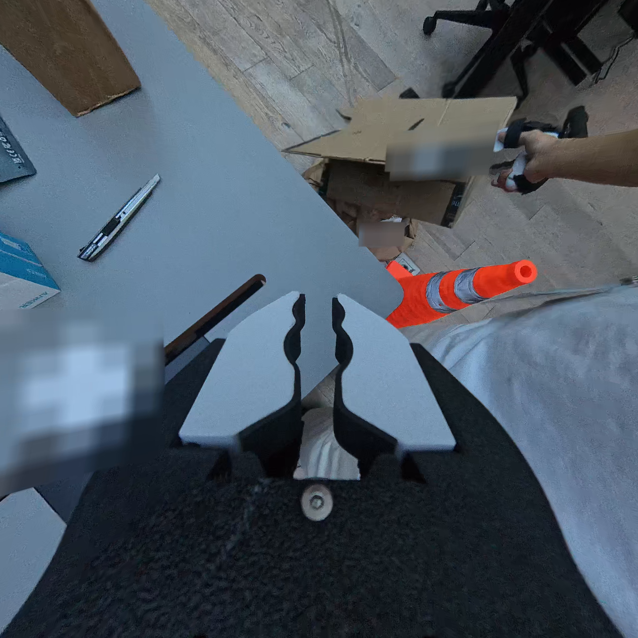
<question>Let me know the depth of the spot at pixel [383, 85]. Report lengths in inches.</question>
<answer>The distance from the camera to the spot at pixel [383, 85] is 55.1 inches.</answer>
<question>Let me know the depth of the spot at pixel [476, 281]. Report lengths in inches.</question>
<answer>The distance from the camera to the spot at pixel [476, 281] is 23.8 inches.</answer>
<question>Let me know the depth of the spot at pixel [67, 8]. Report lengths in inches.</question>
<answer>The distance from the camera to the spot at pixel [67, 8] is 11.5 inches.</answer>
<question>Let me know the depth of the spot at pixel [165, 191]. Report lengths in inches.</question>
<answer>The distance from the camera to the spot at pixel [165, 191] is 15.3 inches.</answer>
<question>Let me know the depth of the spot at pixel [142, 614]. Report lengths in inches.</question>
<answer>The distance from the camera to the spot at pixel [142, 614] is 1.4 inches.</answer>
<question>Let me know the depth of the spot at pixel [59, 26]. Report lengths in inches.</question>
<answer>The distance from the camera to the spot at pixel [59, 26] is 11.8 inches.</answer>
